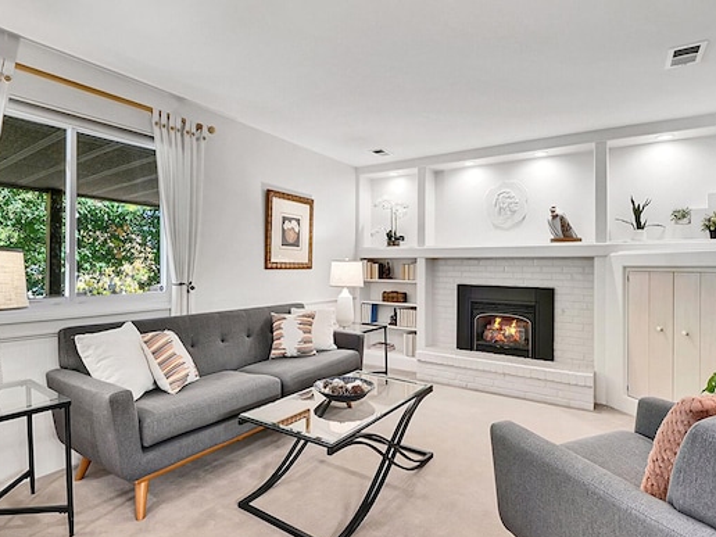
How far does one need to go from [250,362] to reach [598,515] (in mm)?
2760

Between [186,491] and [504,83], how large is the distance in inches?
129

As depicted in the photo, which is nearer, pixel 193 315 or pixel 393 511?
pixel 393 511

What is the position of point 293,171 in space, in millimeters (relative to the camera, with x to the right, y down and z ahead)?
(-679, -1025, 4599)

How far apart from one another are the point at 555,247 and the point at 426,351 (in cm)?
172

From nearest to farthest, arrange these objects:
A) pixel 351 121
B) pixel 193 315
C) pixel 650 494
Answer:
pixel 650 494 → pixel 193 315 → pixel 351 121

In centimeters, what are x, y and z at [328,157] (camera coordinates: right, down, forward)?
(-35, -131, 512)

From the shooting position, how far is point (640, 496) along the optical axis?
3.96 ft

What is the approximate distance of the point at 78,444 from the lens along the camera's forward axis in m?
2.39

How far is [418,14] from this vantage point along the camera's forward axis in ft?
7.29

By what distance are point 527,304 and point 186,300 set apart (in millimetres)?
3376

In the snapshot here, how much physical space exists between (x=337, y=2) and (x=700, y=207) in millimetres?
3702

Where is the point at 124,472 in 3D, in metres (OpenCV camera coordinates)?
(-1.13, 0.99, 2.13)

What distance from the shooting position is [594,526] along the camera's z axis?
1265mm

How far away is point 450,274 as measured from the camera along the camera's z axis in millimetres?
5165

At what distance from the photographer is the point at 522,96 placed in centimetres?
329

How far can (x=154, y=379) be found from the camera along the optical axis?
267 centimetres

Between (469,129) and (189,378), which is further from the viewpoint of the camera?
(469,129)

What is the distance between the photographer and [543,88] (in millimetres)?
3135

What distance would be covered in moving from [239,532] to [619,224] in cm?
418

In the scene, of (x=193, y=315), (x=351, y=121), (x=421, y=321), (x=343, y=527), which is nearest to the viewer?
(x=343, y=527)

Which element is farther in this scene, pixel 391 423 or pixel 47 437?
pixel 391 423

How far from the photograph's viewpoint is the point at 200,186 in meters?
3.50
